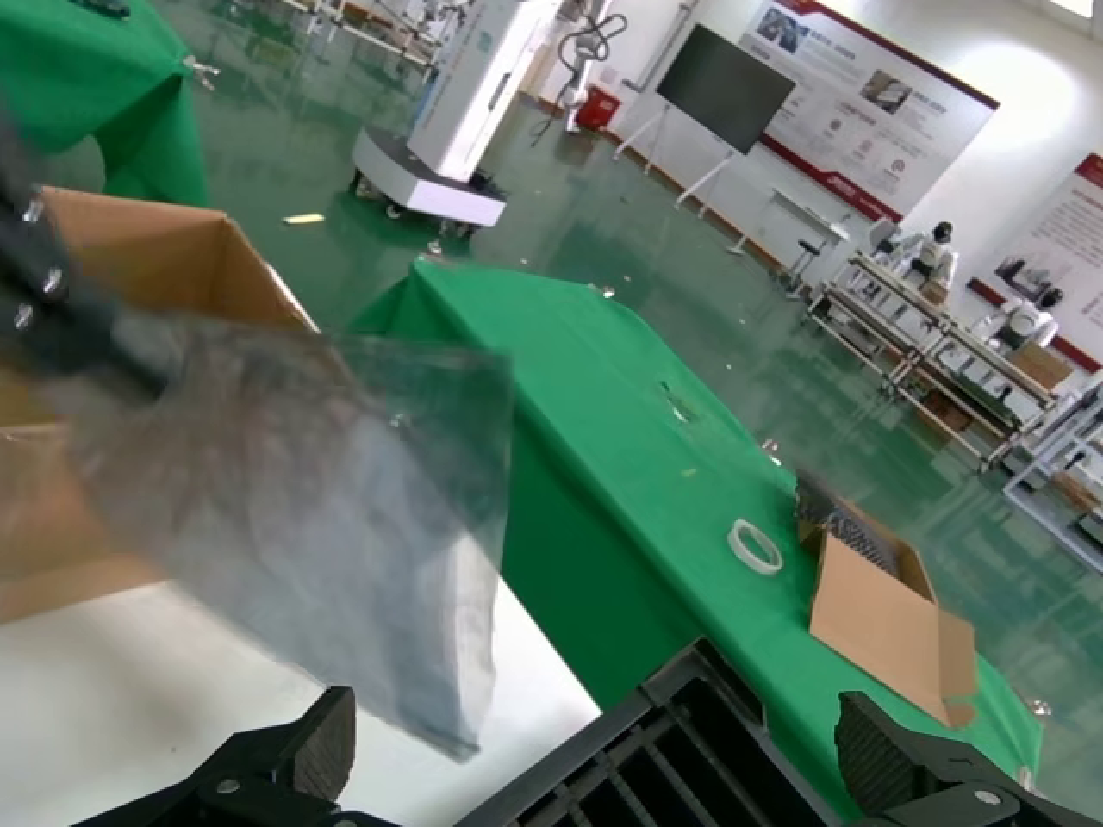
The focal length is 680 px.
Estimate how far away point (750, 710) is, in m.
0.446
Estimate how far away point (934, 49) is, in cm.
601.9
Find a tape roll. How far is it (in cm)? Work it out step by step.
Position in the image: (754, 543)
Edges: (730, 530), (782, 569)
Apparent size = √((782 - 730)² + (569 - 530)²) = 65 px
Actual size ≈ 9.8 cm
Depth = focal length · actual size / apparent size = 680 · 9.8 / 65 = 102.5 cm
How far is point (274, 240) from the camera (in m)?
2.400
